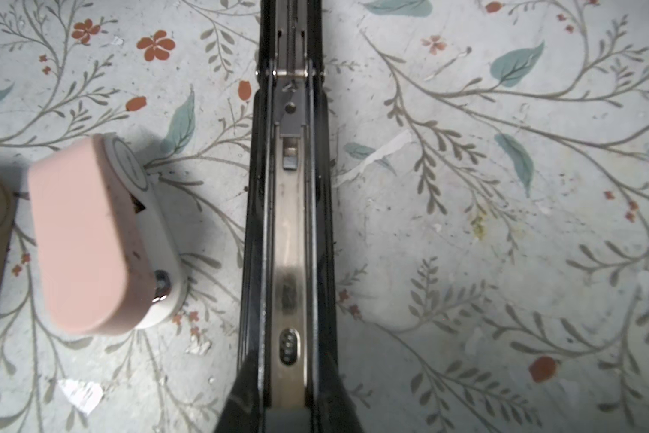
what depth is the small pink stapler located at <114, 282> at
Roughly 0.08 m from the viewpoint.
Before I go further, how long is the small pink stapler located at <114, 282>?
I'd put the small pink stapler located at <114, 282> at 0.06 m.
